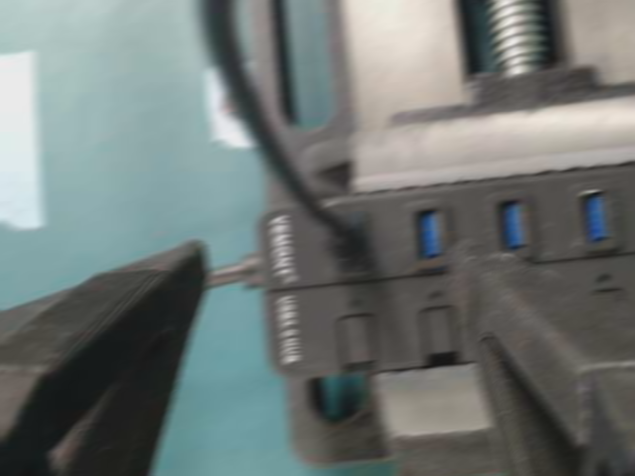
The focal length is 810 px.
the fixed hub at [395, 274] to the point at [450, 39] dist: 7.9cm
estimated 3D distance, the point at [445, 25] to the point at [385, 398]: 11.2cm
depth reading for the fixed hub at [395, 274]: 20.3cm
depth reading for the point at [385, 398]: 20.3cm
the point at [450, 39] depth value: 23.9cm
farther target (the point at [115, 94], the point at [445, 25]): the point at [115, 94]
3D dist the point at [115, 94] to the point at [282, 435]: 12.9cm
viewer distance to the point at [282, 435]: 25.8cm
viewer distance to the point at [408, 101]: 23.7cm
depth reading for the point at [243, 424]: 25.9cm
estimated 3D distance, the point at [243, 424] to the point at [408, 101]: 11.5cm
